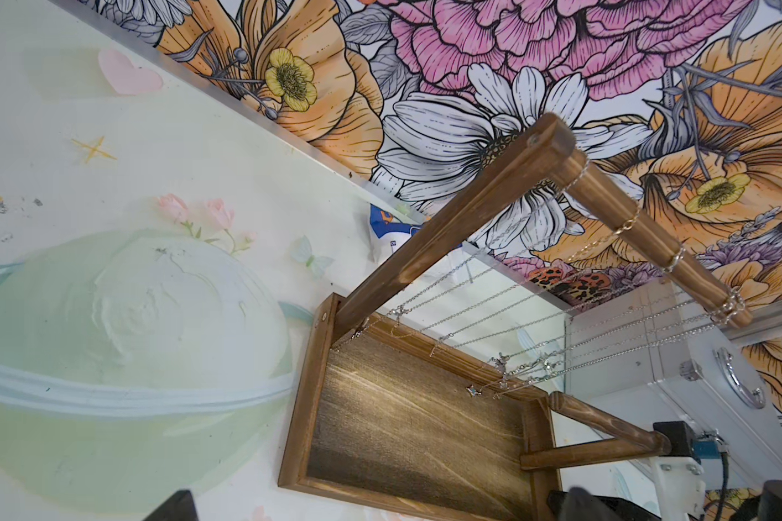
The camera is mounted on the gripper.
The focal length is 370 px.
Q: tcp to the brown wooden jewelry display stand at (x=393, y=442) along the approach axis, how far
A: 19.2 centimeters
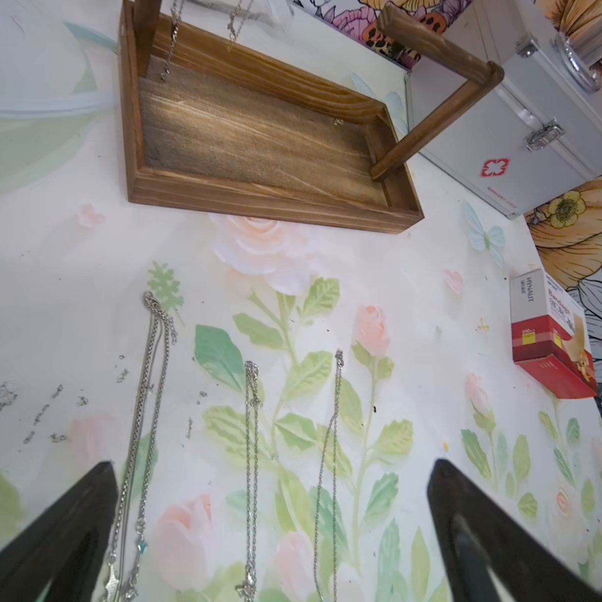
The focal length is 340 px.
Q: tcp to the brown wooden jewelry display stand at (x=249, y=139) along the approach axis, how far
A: 29.4 centimeters
